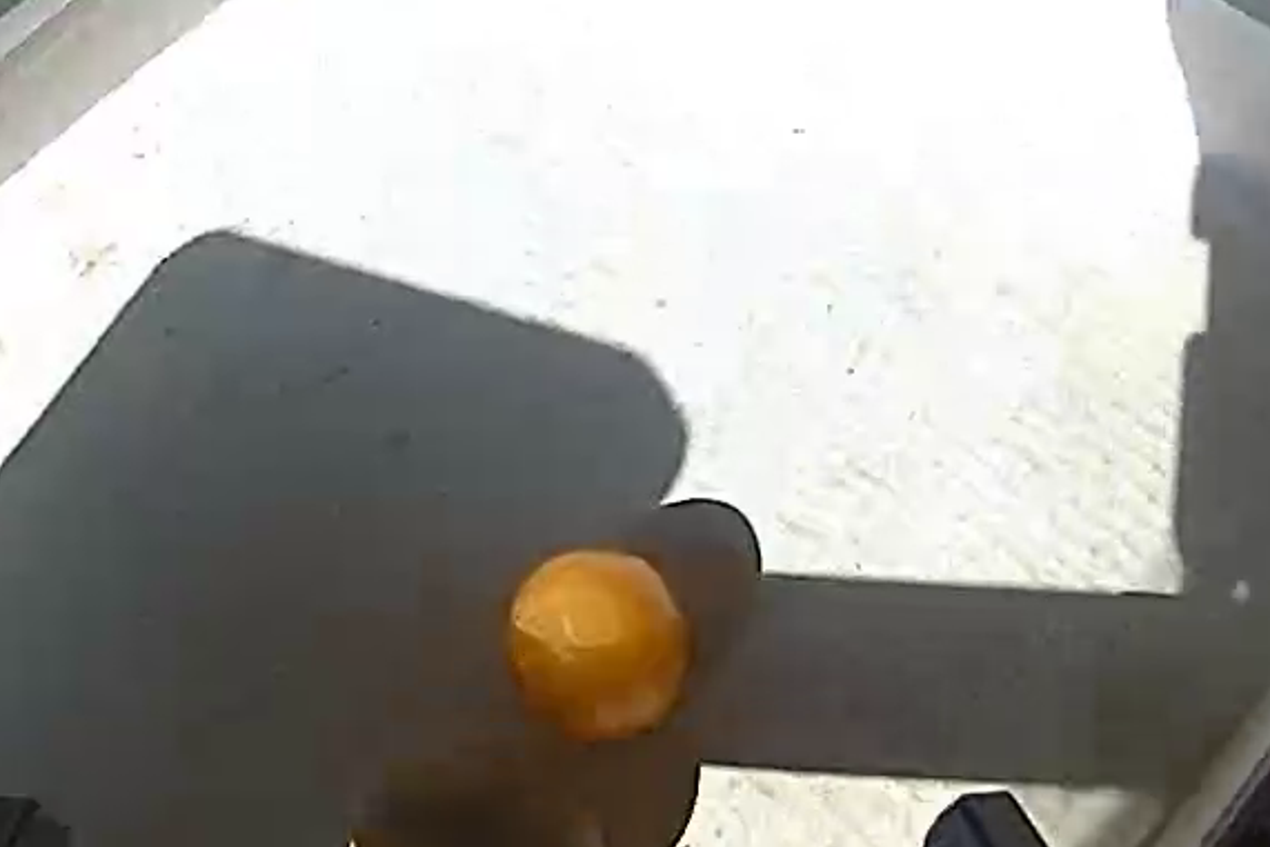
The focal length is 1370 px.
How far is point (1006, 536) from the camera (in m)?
0.161
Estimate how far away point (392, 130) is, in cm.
21.0
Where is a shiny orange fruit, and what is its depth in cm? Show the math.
Location: (592, 634)
Edge pixels: (598, 550), (598, 739)
Size in the image = 739 - 550 = 189 px
Physical size ~ 2.1 cm
Distance = focal length * physical size / size in the image = 1370 * 2.1 / 189 = 15.2 cm
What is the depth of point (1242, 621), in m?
0.149
